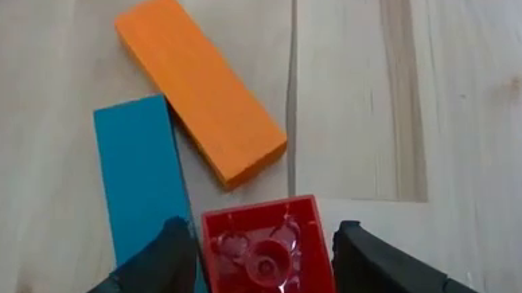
will need to grip the orange block at (241, 140), how wide is it
2.3 cm
How far from the camera would you say the orange block at (241, 140) is?
(A) 13.6 cm
(B) 19.6 cm
A
Quick one: the long blue block at (139, 160) or the red block at (265, 249), which is farther out from the camera?
(A) the long blue block
(B) the red block
A
how far away is the orange block at (241, 140) from the red block at (265, 249)
(A) 2.1 cm
(B) 3.8 cm
B
